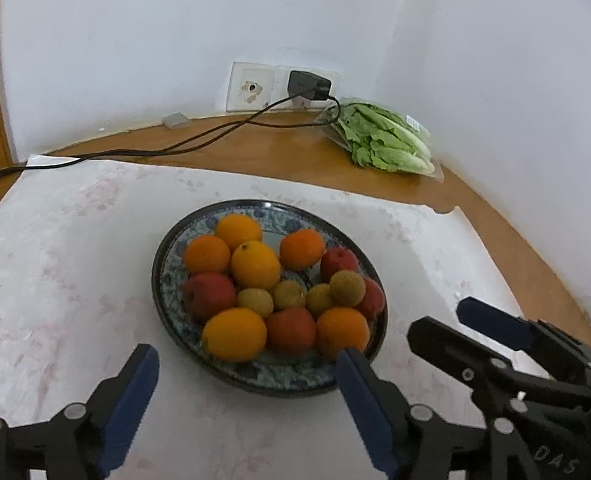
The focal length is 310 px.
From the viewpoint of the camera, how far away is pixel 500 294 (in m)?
0.323

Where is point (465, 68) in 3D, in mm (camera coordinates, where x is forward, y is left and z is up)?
(520, -380, 372)

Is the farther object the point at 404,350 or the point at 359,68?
the point at 359,68

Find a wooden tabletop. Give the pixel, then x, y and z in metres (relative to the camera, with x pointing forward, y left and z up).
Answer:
(259,147), at (0.411, 0.047, 0.128)

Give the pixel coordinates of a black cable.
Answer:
(150,153)

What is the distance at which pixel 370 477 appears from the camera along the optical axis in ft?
0.479

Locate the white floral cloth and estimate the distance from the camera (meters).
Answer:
(32,328), 0.141 meters

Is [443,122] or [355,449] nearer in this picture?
[355,449]

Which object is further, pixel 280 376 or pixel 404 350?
pixel 404 350

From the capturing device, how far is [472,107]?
54.4 cm

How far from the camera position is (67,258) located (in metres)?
0.189

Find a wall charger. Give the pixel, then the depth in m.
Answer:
(309, 85), 0.477 m

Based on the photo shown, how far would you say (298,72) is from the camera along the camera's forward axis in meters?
0.490

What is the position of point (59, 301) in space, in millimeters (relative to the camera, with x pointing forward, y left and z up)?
(163, 159, -39)

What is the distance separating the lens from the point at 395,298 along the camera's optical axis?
0.875ft

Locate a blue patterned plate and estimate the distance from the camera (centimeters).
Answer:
(248, 376), 16.5 centimeters

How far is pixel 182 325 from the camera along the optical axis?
174mm

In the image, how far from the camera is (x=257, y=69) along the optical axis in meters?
0.448

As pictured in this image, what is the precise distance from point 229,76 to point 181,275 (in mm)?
360

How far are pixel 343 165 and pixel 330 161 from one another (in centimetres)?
2.1

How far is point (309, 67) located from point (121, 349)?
55.4cm

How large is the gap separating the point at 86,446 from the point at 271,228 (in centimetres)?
23.0
